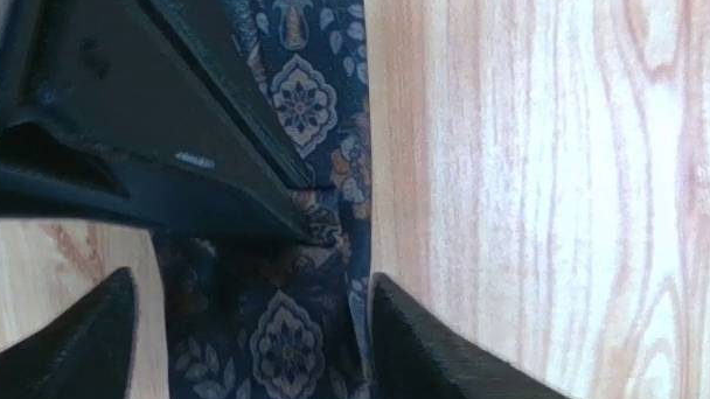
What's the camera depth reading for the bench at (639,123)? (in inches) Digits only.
6.6
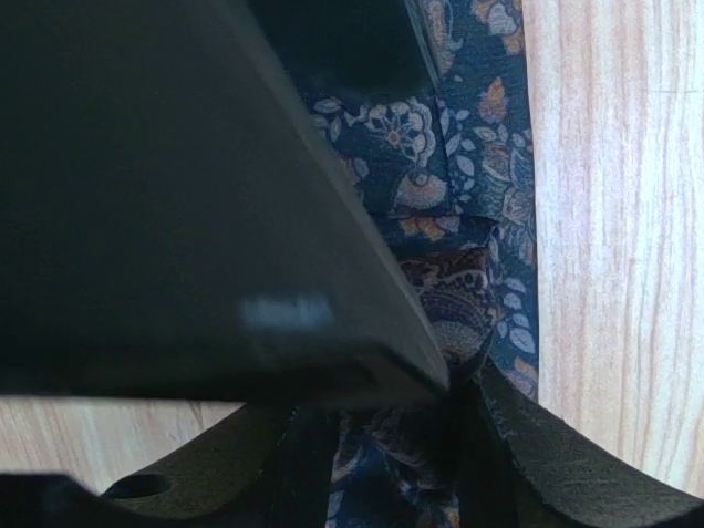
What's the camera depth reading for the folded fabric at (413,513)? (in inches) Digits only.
5.2
